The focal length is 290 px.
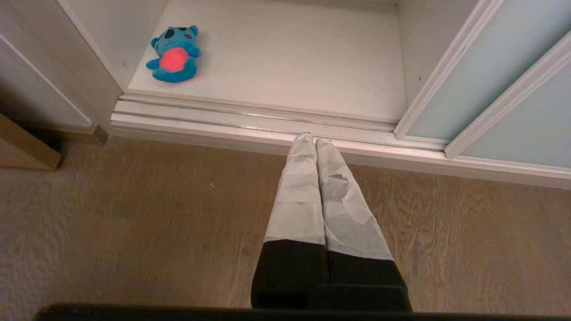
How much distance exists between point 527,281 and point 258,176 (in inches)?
26.81

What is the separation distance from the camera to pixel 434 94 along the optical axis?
1.872 feet

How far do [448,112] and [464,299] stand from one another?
0.418 metres

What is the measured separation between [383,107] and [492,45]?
0.311 metres

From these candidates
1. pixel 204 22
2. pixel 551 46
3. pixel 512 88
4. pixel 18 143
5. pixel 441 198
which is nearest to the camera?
pixel 551 46

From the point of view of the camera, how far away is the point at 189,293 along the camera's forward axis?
24.36 inches

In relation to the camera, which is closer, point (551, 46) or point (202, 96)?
point (551, 46)

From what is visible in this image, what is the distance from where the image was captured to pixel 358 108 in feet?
2.469

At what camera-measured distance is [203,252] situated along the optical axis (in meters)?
0.657

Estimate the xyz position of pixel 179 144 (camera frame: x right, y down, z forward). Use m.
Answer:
(-0.289, -0.045, 0.773)

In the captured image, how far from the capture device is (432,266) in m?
0.663

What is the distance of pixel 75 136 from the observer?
741 mm

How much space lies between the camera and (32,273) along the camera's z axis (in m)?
0.621

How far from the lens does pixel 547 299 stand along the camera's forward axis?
645 millimetres

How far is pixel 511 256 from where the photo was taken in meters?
0.681

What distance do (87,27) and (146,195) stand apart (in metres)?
0.389

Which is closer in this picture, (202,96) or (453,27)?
(453,27)

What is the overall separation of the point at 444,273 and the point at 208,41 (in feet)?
2.841

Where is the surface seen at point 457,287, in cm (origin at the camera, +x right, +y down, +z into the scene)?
(38.6, 28.7, 64.5)

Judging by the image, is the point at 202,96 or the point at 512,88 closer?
the point at 512,88

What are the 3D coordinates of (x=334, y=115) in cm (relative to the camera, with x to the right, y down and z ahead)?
(12.4, -11.8, 74.8)

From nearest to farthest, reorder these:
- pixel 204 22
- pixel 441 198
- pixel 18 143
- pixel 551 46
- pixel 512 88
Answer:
1. pixel 551 46
2. pixel 512 88
3. pixel 18 143
4. pixel 441 198
5. pixel 204 22

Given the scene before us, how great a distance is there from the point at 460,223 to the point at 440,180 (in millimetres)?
118
